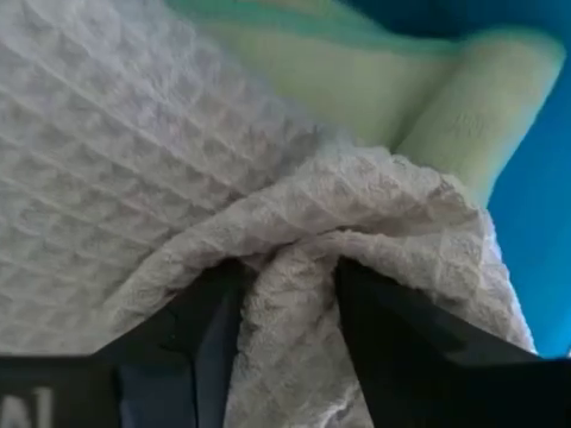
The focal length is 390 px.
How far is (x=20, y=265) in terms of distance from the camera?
0.087 m

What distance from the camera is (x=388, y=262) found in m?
0.086

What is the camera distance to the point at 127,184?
3.46 inches

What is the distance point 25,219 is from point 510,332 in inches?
4.27

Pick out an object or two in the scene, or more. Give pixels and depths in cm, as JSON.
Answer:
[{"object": "white waffle-weave towel", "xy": [57, 155], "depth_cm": 7.9}, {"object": "pale green towel", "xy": [401, 101], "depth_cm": 11.7}]

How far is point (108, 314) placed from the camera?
3.68 inches

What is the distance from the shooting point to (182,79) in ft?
0.281

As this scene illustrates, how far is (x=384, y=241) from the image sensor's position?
3.44 inches

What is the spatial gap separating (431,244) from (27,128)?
0.291ft

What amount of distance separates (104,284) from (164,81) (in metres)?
0.053

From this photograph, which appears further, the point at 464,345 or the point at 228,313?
the point at 228,313

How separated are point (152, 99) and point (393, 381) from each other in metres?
0.077

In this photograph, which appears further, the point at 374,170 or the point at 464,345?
the point at 374,170

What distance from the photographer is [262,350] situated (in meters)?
0.095

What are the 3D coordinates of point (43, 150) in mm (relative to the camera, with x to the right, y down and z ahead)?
(-51, -14, 78)

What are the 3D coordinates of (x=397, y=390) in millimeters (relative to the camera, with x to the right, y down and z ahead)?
(21, 33, 75)

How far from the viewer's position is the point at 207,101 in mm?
89
